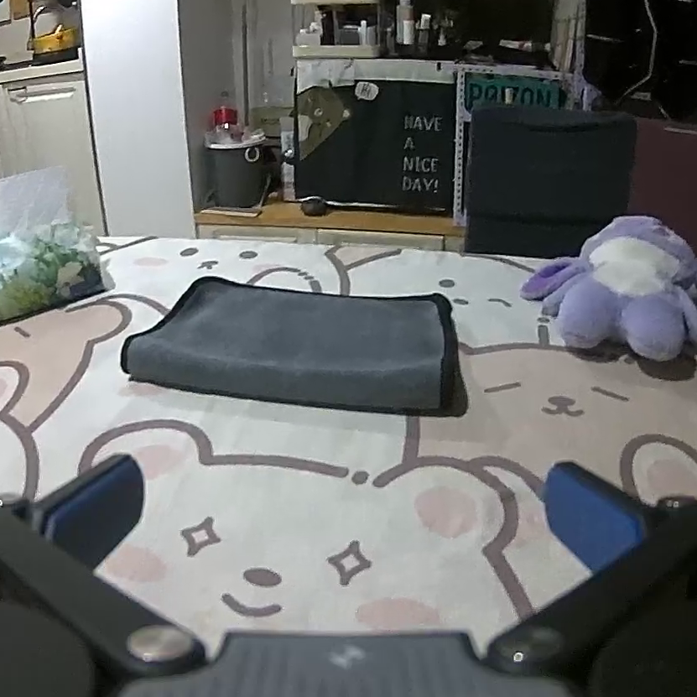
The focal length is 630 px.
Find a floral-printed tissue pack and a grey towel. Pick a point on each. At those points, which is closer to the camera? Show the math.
Floral-printed tissue pack: pixel (27, 256), depth ≈ 64.4 cm
Grey towel: pixel (344, 361), depth ≈ 54.9 cm
Compare the depths: 54.9 < 64.4
Answer: grey towel
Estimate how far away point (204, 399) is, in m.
0.529
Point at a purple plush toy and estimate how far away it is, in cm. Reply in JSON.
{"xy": [637, 283], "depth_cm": 56.8}
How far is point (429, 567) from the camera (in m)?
0.369
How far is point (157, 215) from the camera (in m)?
2.458
